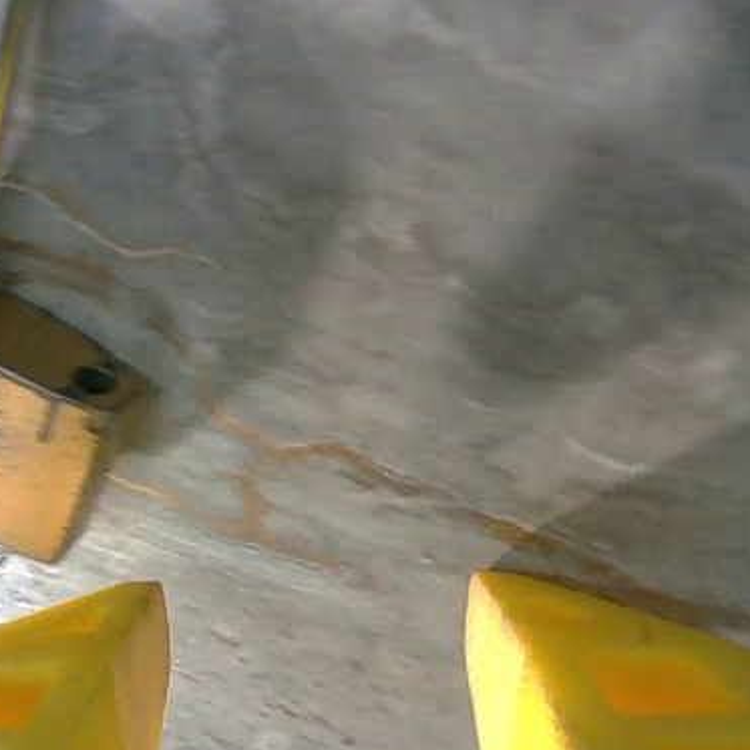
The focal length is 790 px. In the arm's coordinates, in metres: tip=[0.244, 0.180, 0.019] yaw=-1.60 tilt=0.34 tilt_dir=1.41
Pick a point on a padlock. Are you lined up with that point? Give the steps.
Padlock: at (1, 407)
Where the gripper would land: (336, 578)
Error right in the image ≈ -0.035 m
Error up in the image ≈ 0.026 m
Image right, in the arm's axes = (cos(yaw), sin(yaw)) = (cos(-1.60), sin(-1.60)) = (-0.029, -1.000)
Image up, in the arm's axes = (-sin(yaw), cos(yaw)) = (1.000, -0.029)
Move = error right · image right + error up · image up = -0.035 · (-0.029, -1.000) + 0.026 · (1.000, -0.029) = (0.027, 0.034) m
Goal = tip + move = (0.244, 0.180) + (0.027, 0.034) = (0.271, 0.214) m
Length of the move = √(0.027² + 0.034²) = 0.043 m
Lined up (within 0.02 m)? 0.043 ≥ 0.02, so no
